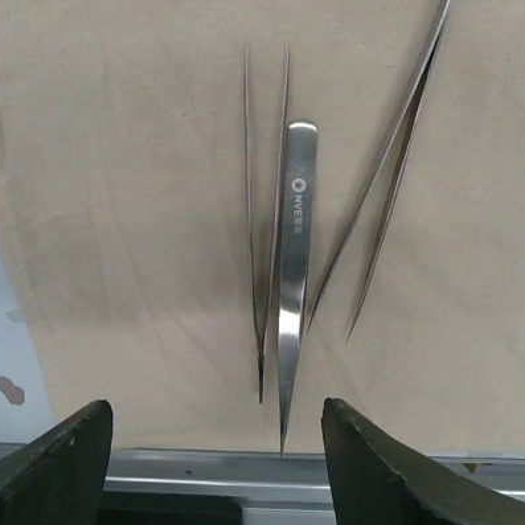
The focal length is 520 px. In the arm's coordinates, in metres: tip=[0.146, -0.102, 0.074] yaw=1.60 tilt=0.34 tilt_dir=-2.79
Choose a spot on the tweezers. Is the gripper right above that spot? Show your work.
Tweezers: pixel (421, 69)
Where the gripper would land: (241, 307)
Offset right in the image ≈ 0.055 m
Offset up in the image ≈ 0.085 m
Image right, in the arm's axes = (cos(yaw), sin(yaw)) = (cos(1.60), sin(1.60)) = (-0.029, 1.000)
Image up, in the arm's axes = (-sin(yaw), cos(yaw)) = (-1.000, -0.029)
Move = offset right × image right + offset up × image up = 0.055 × (-0.029, 1.000) + 0.085 × (-1.000, -0.029) = (-0.087, 0.053) m
Target = tip + move = (0.146, -0.102) + (-0.087, 0.053) = (0.059, -0.049) m
Length of the move = √((-0.087)² + 0.053²) = 0.102 m
Lined up (within 0.02 m)? 0.102 ≥ 0.02, so no
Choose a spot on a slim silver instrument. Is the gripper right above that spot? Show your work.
Slim silver instrument: pixel (300, 138)
Where the gripper would land: (241, 307)
Offset right in the image ≈ 0.019 m
Offset up in the image ≈ 0.064 m
Image right, in the arm's axes = (cos(yaw), sin(yaw)) = (cos(1.60), sin(1.60)) = (-0.029, 1.000)
Image up, in the arm's axes = (-sin(yaw), cos(yaw)) = (-1.000, -0.029)
Move = offset right × image right + offset up × image up = 0.019 × (-0.029, 1.000) + 0.064 × (-1.000, -0.029) = (-0.065, 0.017) m
Target = tip + move = (0.146, -0.102) + (-0.065, 0.017) = (0.081, -0.085) m
Length of the move = √((-0.065)² + 0.017²) = 0.067 m
Lined up (within 0.02 m)? 0.067 ≥ 0.02, so no
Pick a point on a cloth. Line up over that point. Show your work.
Cloth: pixel (507, 337)
Where the gripper would land: (241, 307)
Offset right in the image ≈ 0.103 m
Offset up in the image ≈ -0.007 m
Image right, in the arm's axes = (cos(yaw), sin(yaw)) = (cos(1.60), sin(1.60)) = (-0.029, 1.000)
Image up, in the arm's axes = (-sin(yaw), cos(yaw)) = (-1.000, -0.029)
Move = offset right × image right + offset up × image up = 0.103 × (-0.029, 1.000) + (-0.007) × (-1.000, -0.029) = (0.004, 0.103) m
Target = tip + move = (0.146, -0.102) + (0.004, 0.103) = (0.150, 0.001) m
Length of the move = √(0.004² + 0.103²) = 0.103 m
Lined up already (within 0.02 m)? 0.103 ≥ 0.02, so no
